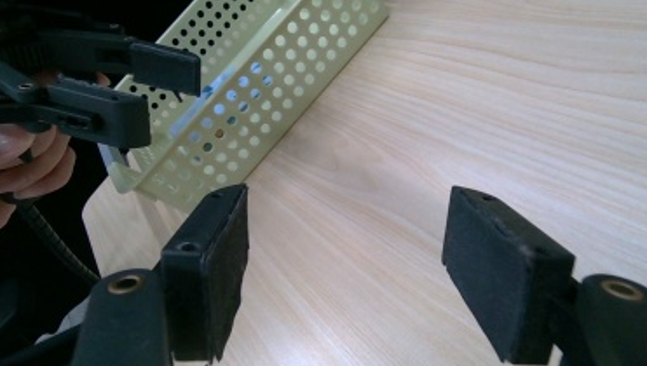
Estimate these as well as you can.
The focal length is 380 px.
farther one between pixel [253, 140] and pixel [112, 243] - Pixel [112, 243].
